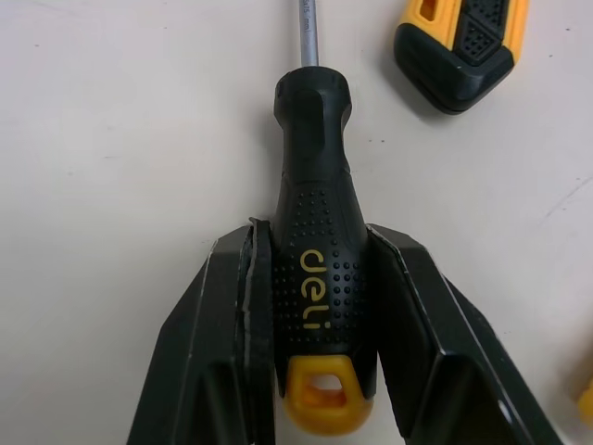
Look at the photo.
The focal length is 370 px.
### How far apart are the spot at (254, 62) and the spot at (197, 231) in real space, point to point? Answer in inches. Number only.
2.2

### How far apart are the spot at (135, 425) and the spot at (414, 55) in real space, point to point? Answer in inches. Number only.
4.5

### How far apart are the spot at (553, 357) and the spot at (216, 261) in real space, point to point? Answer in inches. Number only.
3.6

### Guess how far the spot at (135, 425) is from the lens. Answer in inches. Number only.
1.9

